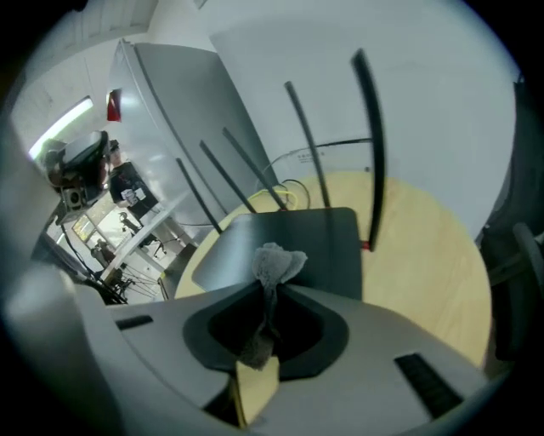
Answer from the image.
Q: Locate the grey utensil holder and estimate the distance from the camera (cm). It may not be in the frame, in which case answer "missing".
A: missing
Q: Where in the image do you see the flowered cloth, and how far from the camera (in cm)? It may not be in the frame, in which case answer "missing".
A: missing
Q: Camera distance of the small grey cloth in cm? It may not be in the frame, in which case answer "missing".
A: approx. 10.4 cm
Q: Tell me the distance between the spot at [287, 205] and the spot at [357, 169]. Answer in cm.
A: approx. 24.6 cm
